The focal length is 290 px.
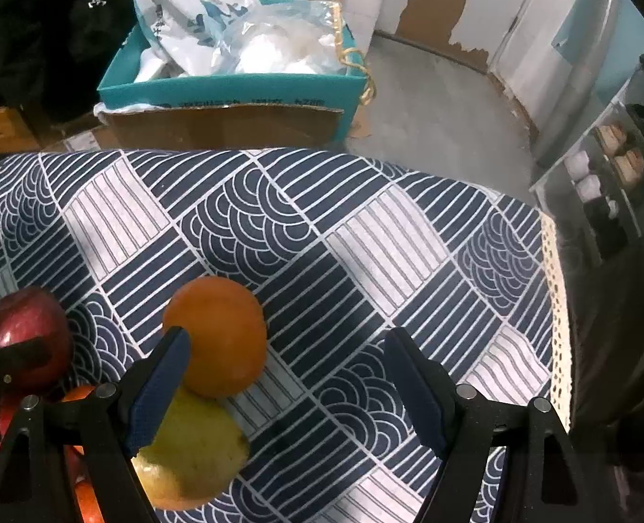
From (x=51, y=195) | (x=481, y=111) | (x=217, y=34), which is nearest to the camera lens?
(x=51, y=195)

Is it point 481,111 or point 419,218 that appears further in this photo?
point 481,111

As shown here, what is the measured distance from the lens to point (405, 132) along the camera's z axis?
2.780 ft

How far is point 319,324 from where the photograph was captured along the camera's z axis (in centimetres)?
19.0

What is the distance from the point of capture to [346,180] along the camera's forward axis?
0.209 meters

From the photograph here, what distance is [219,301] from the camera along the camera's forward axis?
0.134m

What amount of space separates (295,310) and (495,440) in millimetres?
145

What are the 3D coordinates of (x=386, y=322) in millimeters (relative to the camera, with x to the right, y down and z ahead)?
(45, 42, 199)

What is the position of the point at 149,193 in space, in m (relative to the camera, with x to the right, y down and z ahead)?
(-0.122, -0.049, 0.180)

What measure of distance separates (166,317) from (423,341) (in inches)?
6.62

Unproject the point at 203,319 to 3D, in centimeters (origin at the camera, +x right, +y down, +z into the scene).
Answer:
(-5.5, 2.7, 12.7)

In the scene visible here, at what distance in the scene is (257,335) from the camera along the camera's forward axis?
0.447 feet

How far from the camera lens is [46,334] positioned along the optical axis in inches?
4.26

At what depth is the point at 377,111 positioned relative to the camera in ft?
2.850

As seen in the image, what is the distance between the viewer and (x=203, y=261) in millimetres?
186

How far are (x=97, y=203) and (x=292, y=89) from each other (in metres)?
0.257

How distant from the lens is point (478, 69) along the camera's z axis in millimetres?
1205

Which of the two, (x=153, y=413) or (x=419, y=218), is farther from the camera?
(x=419, y=218)

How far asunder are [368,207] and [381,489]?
0.667ft

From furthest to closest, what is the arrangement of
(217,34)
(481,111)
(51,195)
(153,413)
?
(481,111) > (217,34) > (51,195) > (153,413)

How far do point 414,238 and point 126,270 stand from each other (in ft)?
0.689

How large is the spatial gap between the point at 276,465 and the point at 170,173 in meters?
0.211

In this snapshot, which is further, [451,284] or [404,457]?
[451,284]
